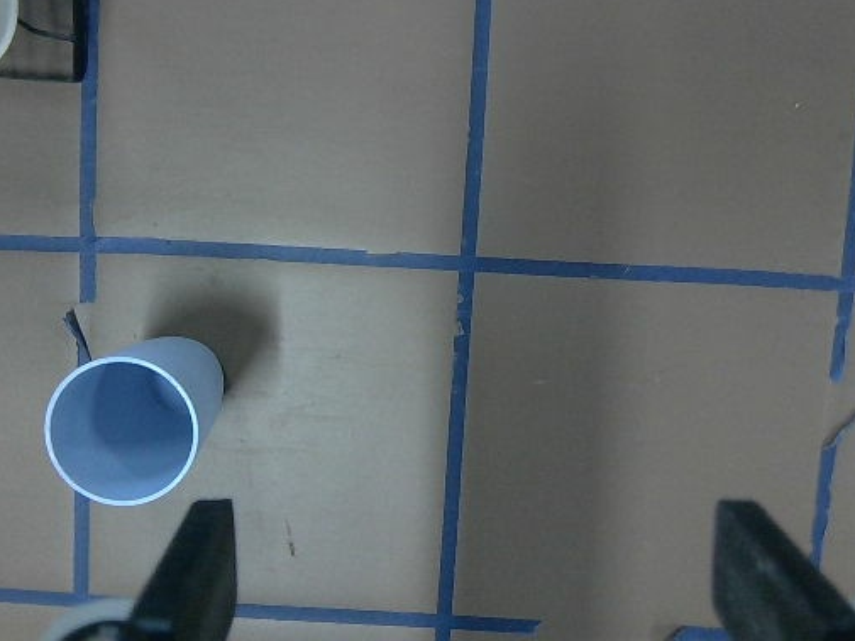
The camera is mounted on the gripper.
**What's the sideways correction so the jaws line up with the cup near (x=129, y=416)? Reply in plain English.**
18.4 cm to the left, roughly.

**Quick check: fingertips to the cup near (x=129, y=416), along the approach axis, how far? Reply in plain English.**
30.8 cm ahead.

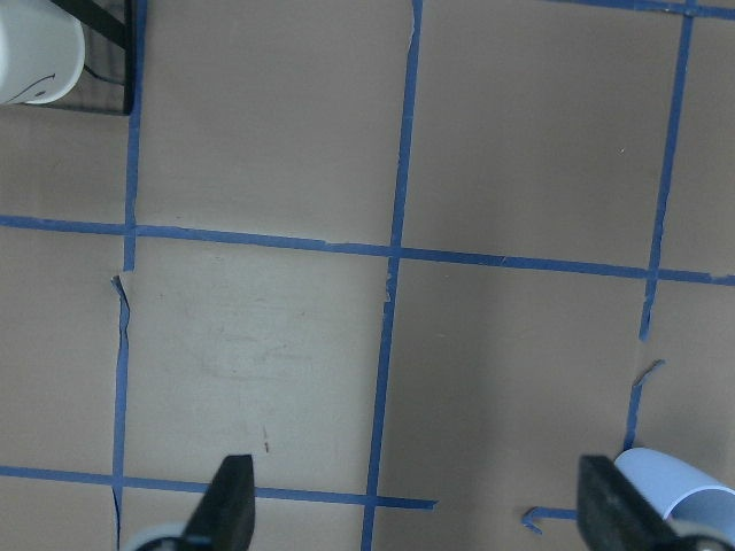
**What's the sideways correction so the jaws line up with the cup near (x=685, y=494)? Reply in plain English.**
22.5 cm to the right, roughly.

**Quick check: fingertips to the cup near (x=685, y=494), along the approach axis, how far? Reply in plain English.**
23.1 cm ahead.

